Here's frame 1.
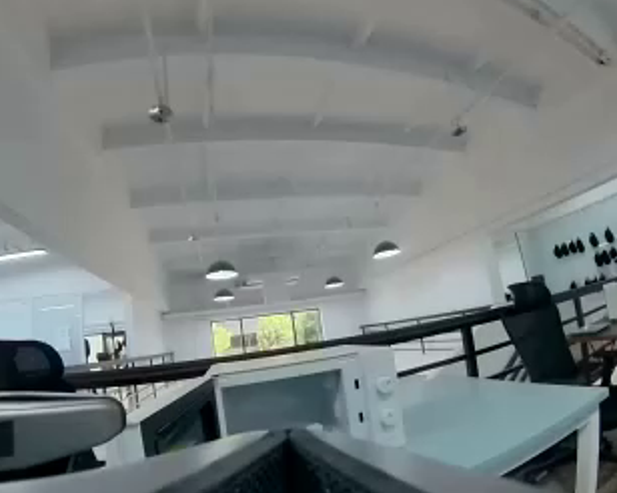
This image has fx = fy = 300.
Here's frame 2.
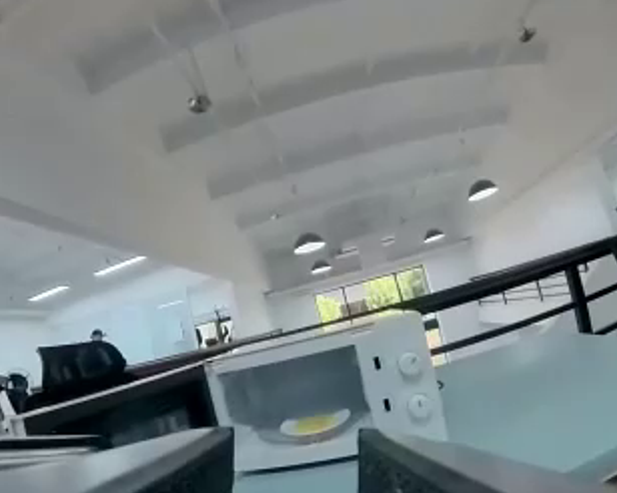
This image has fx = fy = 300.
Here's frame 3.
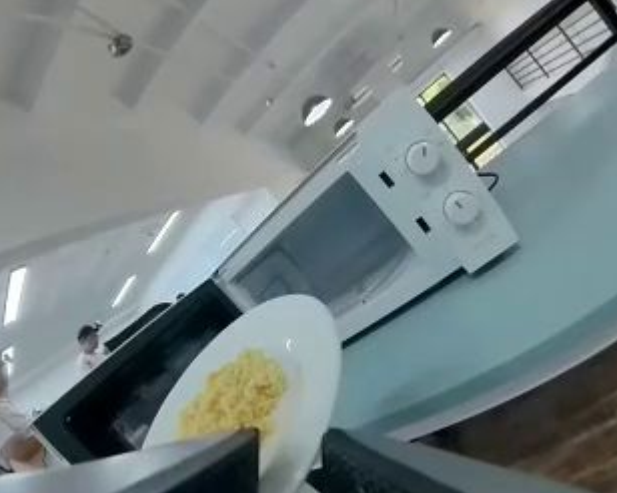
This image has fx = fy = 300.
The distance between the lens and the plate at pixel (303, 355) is 0.13 m.
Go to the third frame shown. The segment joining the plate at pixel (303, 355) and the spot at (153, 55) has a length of 3.92 m.
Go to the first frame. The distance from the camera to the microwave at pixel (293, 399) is 0.87 m.
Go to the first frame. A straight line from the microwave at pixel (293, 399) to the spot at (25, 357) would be 0.89 m long.
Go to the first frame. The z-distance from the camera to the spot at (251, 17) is 2.35 m.
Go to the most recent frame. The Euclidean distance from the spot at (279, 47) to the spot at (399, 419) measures 4.90 m.
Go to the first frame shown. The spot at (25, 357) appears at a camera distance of 0.69 m.
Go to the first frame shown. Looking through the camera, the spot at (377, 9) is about 2.42 m away.
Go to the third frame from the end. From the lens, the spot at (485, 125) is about 4.28 m away.
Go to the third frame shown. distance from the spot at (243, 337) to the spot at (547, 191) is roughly 0.53 m
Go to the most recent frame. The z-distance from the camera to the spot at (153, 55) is 2.88 m.
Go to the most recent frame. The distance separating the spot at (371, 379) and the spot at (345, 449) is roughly 0.32 m.
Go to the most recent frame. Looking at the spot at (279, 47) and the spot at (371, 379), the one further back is the spot at (279, 47).
